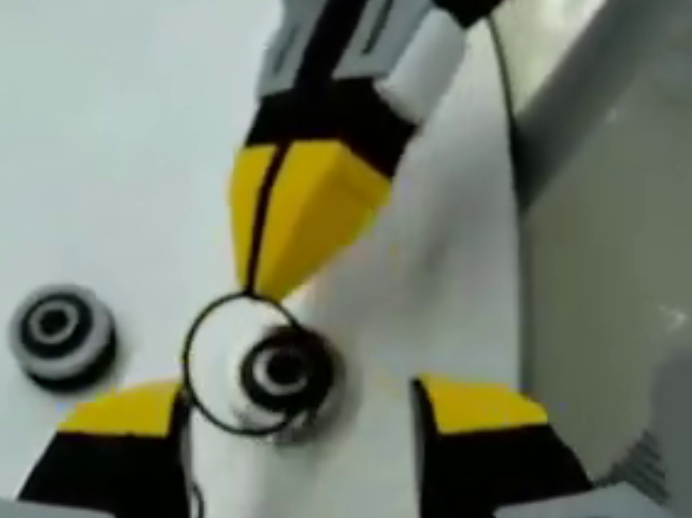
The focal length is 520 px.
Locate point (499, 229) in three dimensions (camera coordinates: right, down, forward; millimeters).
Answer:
(74, -12, 245)

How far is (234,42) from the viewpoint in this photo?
13.63 inches

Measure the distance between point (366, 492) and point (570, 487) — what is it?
0.107 m

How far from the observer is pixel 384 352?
203 millimetres

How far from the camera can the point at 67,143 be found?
268 mm

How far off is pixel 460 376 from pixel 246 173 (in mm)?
111

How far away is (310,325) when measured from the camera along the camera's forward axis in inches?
8.20

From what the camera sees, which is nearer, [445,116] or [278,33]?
[278,33]

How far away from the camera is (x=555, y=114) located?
0.274m

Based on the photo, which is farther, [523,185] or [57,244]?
[523,185]

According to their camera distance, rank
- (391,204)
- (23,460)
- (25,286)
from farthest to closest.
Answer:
(391,204) > (25,286) > (23,460)

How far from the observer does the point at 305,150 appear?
14.4 centimetres

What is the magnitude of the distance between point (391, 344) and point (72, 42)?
336 millimetres

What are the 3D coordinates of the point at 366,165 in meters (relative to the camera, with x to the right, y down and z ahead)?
(0.006, -0.026, 0.144)

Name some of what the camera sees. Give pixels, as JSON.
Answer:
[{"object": "thin black rubber ring", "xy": [192, 367]}]

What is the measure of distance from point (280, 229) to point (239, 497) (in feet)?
0.308

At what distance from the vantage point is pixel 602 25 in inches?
9.45

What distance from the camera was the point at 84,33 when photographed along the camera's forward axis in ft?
1.170
